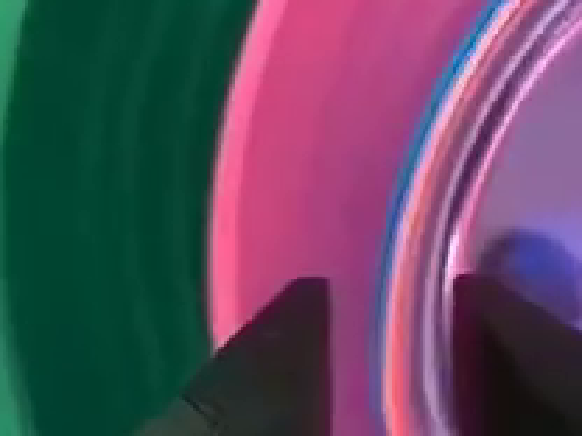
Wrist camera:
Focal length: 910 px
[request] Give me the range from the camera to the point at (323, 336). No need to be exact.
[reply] 4 in
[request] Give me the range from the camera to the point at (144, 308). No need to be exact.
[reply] 6 in
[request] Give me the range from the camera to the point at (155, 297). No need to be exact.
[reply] 6 in
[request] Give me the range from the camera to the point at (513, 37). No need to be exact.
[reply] 6 in
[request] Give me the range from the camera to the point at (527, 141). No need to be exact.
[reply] 6 in
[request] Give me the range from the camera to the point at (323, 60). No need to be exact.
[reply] 5 in
